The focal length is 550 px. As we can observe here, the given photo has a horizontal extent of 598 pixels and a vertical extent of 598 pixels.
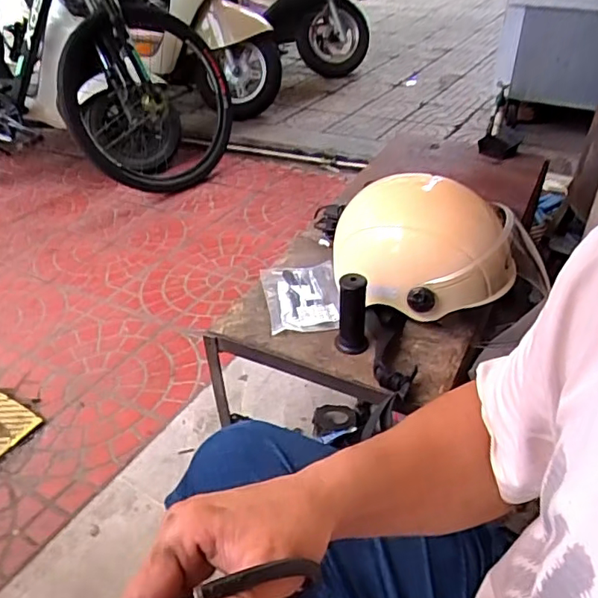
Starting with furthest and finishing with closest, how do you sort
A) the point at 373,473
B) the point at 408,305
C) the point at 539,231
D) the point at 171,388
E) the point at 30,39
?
the point at 30,39 > the point at 539,231 > the point at 171,388 > the point at 408,305 > the point at 373,473

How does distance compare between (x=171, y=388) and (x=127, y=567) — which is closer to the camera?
(x=127, y=567)

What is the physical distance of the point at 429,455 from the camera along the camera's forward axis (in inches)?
16.23

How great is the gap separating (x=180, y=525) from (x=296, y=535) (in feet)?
0.212

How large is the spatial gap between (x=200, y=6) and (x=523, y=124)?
1.624 meters

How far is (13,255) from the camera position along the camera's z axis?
1.798 metres

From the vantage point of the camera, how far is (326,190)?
2.017 m

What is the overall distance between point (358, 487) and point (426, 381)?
1.176 ft

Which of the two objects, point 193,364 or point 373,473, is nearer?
point 373,473

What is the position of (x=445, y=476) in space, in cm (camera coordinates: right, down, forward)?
(11.2, 13.6, 41.7)

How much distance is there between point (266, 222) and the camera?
1848 millimetres

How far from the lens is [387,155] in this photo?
4.193 feet

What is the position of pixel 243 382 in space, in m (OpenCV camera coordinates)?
(-0.124, 0.187, 1.220)

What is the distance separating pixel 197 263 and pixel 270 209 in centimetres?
39.5

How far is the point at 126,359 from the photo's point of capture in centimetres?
131.3

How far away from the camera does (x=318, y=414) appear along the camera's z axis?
1125mm

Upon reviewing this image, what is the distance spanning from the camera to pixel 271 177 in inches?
83.65

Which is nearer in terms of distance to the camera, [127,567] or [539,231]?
[127,567]

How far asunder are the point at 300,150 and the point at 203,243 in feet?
2.526

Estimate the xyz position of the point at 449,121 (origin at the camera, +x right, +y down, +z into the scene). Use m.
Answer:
(0.661, -0.778, 2.390)

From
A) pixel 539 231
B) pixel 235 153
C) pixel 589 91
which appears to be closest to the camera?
pixel 539 231

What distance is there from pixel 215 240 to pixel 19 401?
782 millimetres

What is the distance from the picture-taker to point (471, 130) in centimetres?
226.3
